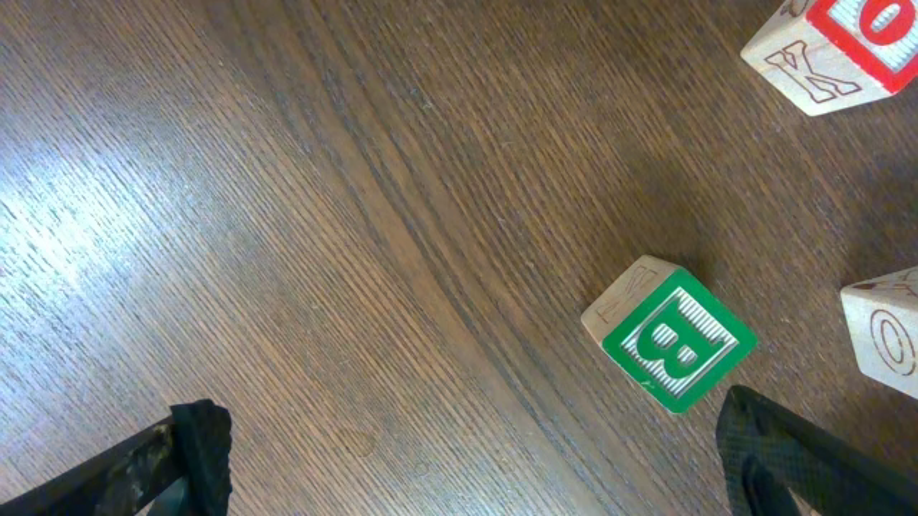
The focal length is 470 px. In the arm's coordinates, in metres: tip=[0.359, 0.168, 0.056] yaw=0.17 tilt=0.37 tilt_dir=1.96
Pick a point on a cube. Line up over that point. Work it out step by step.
Cube: at (878, 300)
Spot straight below the gripper: (473, 341)
Gap right in the picture ≈ 0.116 m
Gap up in the picture ≈ 0.020 m
Picture right, in the arm's axes = (cos(yaw), sin(yaw)) = (cos(0.17), sin(0.17)) = (0.986, 0.169)
Picture up, in the arm's axes = (-sin(yaw), cos(yaw)) = (-0.169, 0.986)
Move = gap right * picture right + gap up * picture up = 0.116 * (0.986, 0.169) + 0.020 * (-0.169, 0.986) = (0.111, 0.039) m
New position = tip + move = (0.359, 0.168) + (0.111, 0.039) = (0.470, 0.207) m
Distance to move = sqrt(0.111^2 + 0.039^2) = 0.118 m
Lined up before moving (within 0.02 m)? 0.118 >= 0.02, so no
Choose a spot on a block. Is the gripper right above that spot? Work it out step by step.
Block: at (661, 324)
Spot straight below the gripper: (473, 341)
Gap right in the picture ≈ 0.051 m
Gap up in the picture ≈ 0.015 m
Picture right, in the arm's axes = (cos(yaw), sin(yaw)) = (cos(0.17), sin(0.17)) = (0.986, 0.169)
Picture up, in the arm's axes = (-sin(yaw), cos(yaw)) = (-0.169, 0.986)
Move = gap right * picture right + gap up * picture up = 0.051 * (0.986, 0.169) + 0.015 * (-0.169, 0.986) = (0.048, 0.023) m
New position = tip + move = (0.359, 0.168) + (0.048, 0.023) = (0.407, 0.191) m
Distance to move = sqrt(0.048^2 + 0.023^2) = 0.053 m
Lined up (within 0.02 m)? 0.053 >= 0.02, so no
